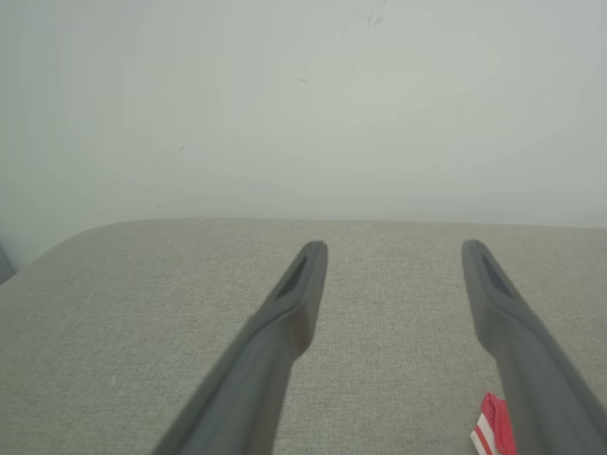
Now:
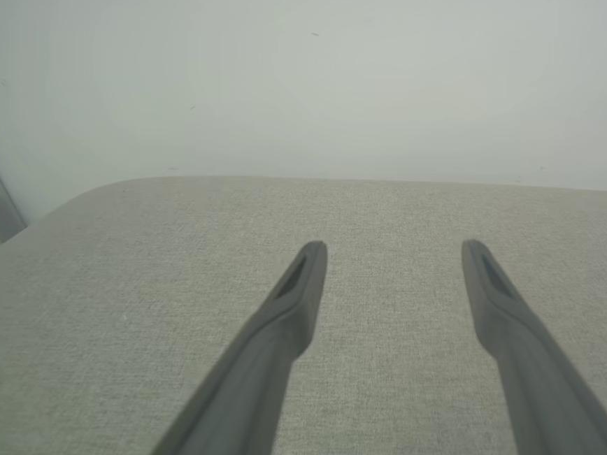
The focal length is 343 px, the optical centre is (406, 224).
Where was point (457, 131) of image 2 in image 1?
[441, 170]
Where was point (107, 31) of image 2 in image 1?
[97, 75]
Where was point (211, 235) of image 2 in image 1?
[198, 289]
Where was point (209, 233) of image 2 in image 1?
[196, 287]
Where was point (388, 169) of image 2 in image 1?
[374, 205]
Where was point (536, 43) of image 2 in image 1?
[514, 89]
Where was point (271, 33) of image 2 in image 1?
[260, 79]
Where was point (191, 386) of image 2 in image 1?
hidden
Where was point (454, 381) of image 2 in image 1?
[433, 443]
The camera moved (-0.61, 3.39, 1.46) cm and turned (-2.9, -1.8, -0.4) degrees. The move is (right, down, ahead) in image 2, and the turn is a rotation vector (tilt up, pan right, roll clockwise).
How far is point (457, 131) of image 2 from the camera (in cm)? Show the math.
Same point in image 1: (441, 170)
Lens distortion: small
With the camera's turn undone = (441, 170) rotated by (2.9, 1.8, 0.4) degrees = (453, 152)
Disparity in y = 152 − 131 = 21 px
Pixels from centre = 152 − 224 = -72 px
Depth = (focal length × move down − pixels from centre × move ahead) ÷ disparity = (343 × 3.39 − (-72) × 1.46) ÷ 21 = (1162.77 − (-105.12)) ÷ 21 = 1267.89 ÷ 21 = 60.4 cm
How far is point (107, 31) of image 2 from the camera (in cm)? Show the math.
Same point in image 1: (97, 75)
Lens distortion: too large to triangulate
Depth ≈ 49.5 cm
